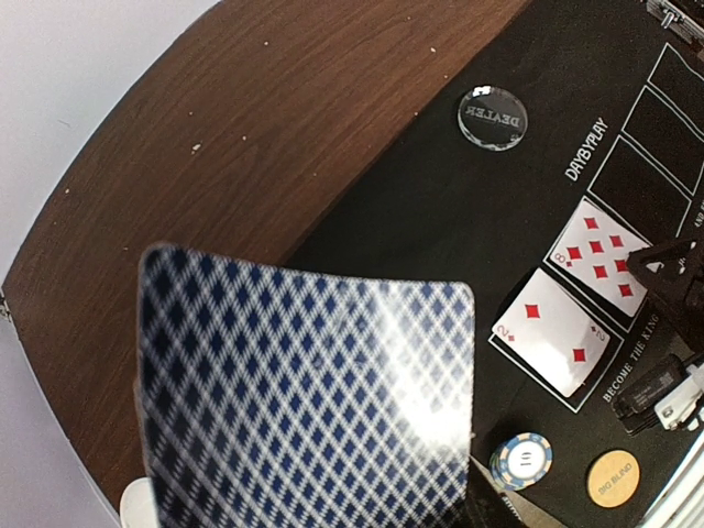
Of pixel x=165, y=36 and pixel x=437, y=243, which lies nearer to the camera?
pixel x=437, y=243
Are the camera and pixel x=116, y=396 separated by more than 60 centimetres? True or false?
false
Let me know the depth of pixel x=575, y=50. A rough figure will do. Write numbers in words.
twenty-eight centimetres
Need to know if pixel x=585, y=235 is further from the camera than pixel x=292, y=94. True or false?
false
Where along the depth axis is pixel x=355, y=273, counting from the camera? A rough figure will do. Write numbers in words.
twenty-eight centimetres
